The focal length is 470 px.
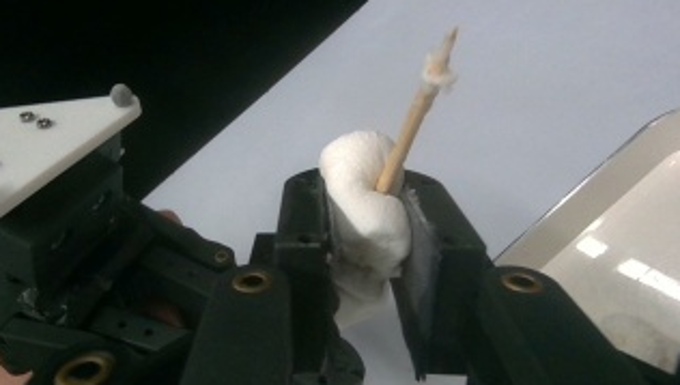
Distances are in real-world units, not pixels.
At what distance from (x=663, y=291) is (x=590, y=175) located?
0.054 m

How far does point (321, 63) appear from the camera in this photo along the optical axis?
446mm

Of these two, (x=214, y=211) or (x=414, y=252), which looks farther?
(x=214, y=211)

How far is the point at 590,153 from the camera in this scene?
240 millimetres

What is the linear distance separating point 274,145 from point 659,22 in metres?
0.274

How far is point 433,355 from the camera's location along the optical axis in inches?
3.26

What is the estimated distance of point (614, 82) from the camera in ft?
0.851

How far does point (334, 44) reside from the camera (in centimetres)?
45.9

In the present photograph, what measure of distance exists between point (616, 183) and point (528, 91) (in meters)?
0.095

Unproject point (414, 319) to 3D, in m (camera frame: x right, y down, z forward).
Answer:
(0.014, 0.024, 0.089)

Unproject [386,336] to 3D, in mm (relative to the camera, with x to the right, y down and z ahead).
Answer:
(23, 71, 235)

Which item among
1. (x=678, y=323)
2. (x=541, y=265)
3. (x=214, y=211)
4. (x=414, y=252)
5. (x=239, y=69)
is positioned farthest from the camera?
(x=239, y=69)

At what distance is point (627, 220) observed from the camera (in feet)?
0.685

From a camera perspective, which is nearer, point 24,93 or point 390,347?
point 390,347

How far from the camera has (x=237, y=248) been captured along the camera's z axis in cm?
33.9

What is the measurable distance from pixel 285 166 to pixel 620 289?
244 millimetres

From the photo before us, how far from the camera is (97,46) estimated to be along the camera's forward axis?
86.5 cm

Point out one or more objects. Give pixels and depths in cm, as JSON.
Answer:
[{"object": "white marshmallow", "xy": [364, 207], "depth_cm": 9.4}]
